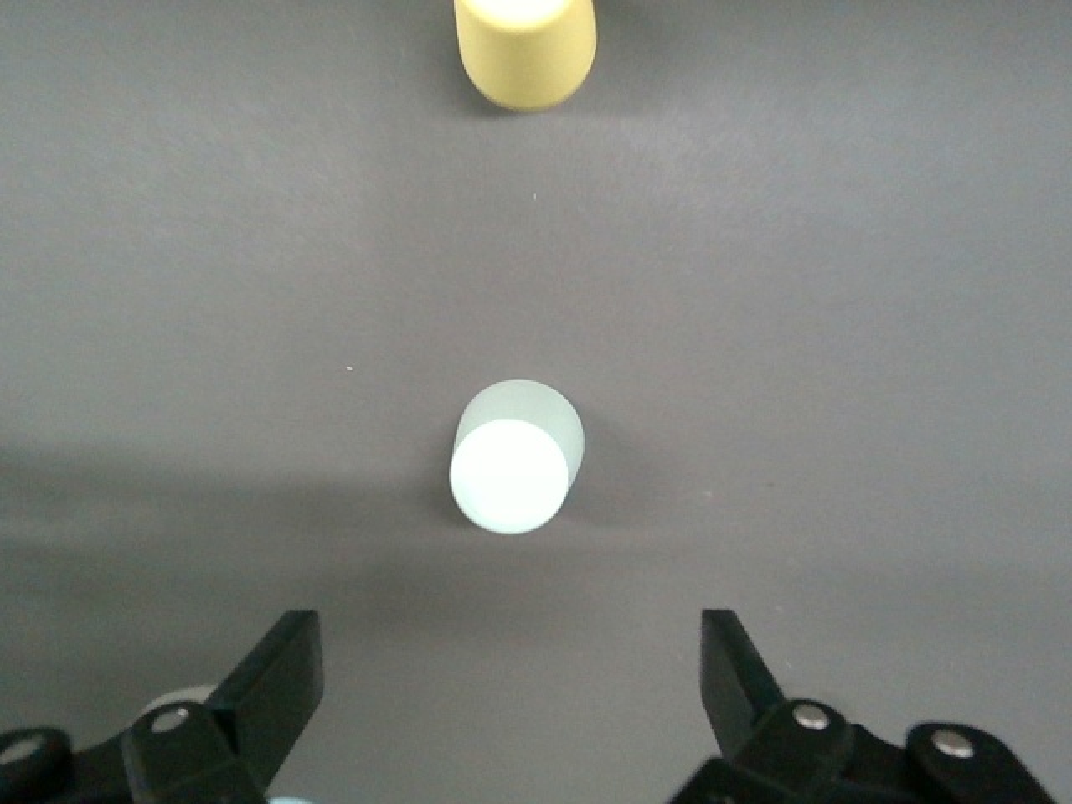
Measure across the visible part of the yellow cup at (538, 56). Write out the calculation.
Real size ≈ 7.1 cm
Edge pixels: (461, 56), (595, 56)
Size in pixels = 595 − 461 = 134 px
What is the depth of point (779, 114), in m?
0.36
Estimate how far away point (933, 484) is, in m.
0.39
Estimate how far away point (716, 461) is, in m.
0.39
